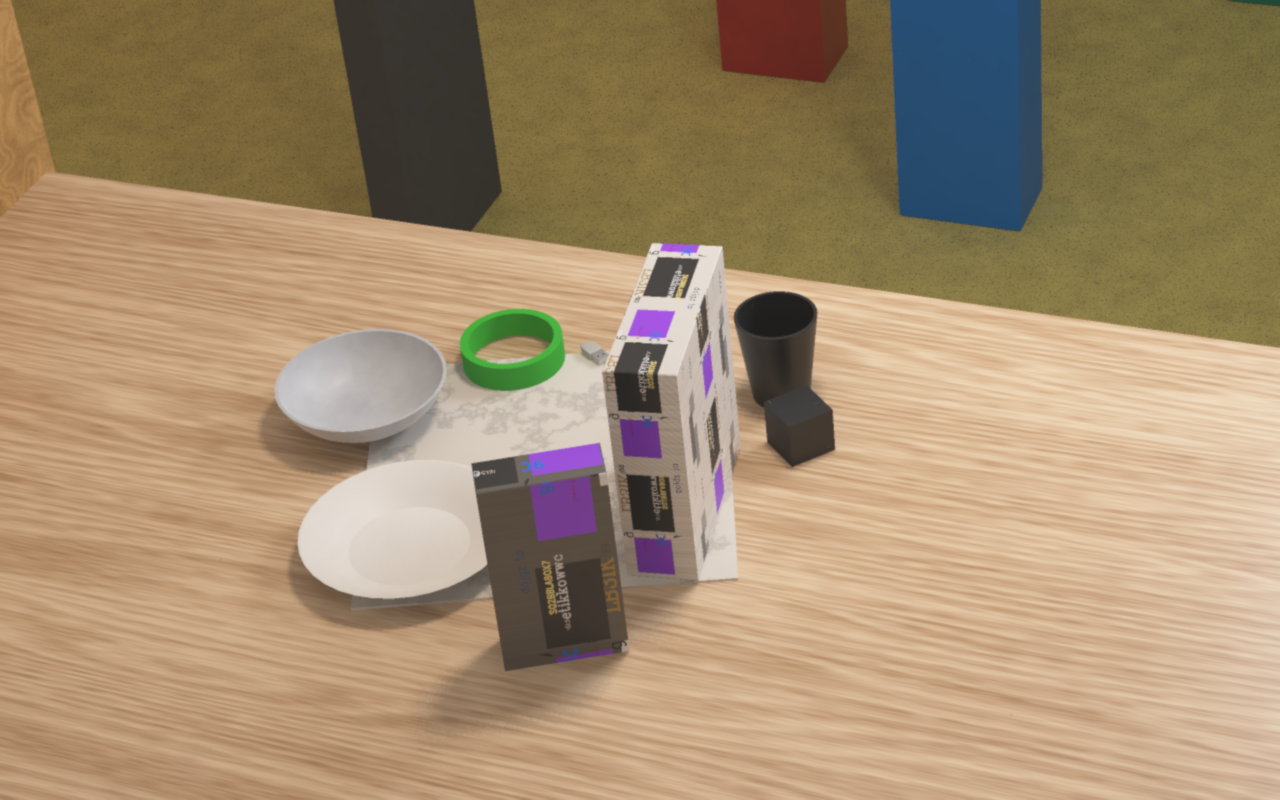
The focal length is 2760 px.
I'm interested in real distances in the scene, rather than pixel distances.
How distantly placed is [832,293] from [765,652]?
481mm

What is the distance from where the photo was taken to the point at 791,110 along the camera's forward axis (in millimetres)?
4492

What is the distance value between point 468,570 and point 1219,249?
215.1 cm

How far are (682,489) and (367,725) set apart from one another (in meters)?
0.30

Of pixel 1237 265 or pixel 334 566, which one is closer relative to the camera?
pixel 334 566

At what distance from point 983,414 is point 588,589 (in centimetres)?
42.6

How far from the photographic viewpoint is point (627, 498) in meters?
2.13

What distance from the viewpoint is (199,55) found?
483.3 centimetres

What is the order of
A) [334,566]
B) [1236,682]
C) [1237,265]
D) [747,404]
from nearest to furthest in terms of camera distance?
[1236,682] → [334,566] → [747,404] → [1237,265]

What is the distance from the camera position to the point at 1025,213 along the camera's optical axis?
4149 millimetres

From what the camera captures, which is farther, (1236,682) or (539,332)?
(539,332)

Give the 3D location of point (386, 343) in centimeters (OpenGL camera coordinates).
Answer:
(-22.3, 5.0, -242.4)

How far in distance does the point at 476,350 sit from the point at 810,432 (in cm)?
34.5

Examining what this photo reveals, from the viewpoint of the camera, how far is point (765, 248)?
417.3 cm

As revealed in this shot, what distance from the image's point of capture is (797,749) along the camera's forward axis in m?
2.01

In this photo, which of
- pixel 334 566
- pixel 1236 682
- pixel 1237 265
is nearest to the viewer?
pixel 1236 682

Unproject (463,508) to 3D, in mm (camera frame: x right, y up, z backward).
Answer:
(-145, -89, -2260)

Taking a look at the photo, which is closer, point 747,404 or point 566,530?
point 566,530

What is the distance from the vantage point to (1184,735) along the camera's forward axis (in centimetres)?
198.6

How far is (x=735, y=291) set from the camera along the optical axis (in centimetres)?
249.4

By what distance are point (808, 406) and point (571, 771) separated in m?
0.42

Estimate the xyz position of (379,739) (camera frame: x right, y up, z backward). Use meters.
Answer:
(-0.195, -0.254, -2.062)

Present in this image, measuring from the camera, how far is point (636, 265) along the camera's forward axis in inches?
100.14
